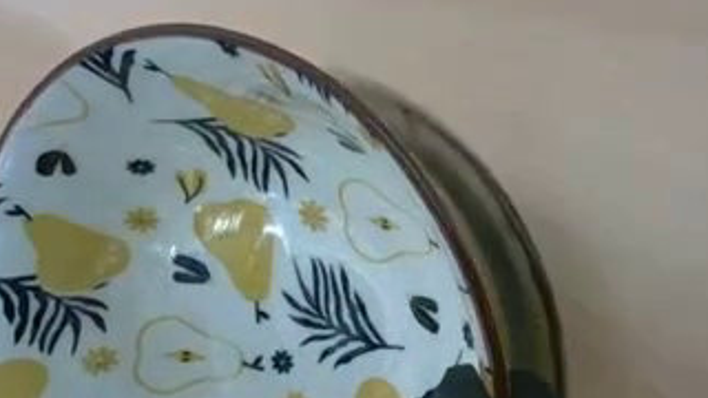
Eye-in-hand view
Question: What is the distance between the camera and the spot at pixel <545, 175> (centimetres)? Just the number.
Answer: 17.6

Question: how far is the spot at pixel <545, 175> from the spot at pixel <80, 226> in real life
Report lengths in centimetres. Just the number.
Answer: 10.7

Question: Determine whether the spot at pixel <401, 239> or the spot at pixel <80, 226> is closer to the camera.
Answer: spot at pixel <401, 239>

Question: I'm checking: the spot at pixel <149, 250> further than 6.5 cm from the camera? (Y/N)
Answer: Y.

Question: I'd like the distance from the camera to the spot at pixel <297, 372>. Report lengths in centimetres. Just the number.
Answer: 15.0

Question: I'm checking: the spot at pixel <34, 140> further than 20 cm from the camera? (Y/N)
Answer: N.

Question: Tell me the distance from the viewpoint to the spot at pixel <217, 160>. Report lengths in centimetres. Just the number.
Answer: 15.2

